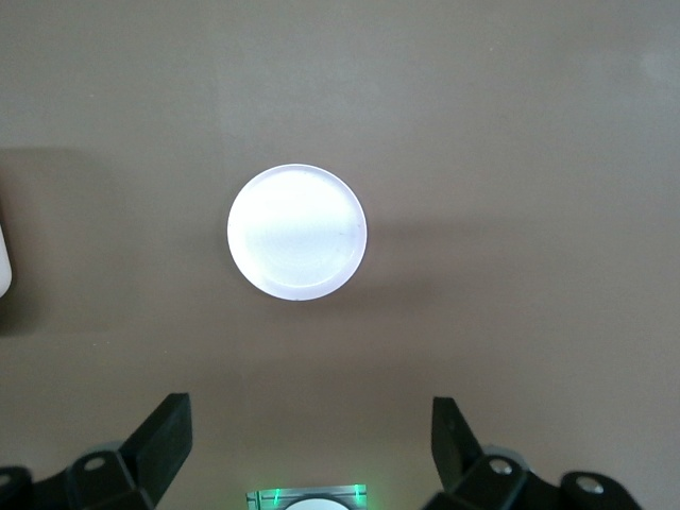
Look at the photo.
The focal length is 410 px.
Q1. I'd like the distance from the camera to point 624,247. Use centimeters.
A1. Somewhere near 58.4 cm.

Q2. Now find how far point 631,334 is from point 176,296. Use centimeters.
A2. Just about 67.8 cm.

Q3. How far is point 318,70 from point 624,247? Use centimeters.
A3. About 49.2 cm.

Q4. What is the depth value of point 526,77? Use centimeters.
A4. 52.4 cm or so.

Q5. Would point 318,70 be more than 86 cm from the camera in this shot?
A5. No

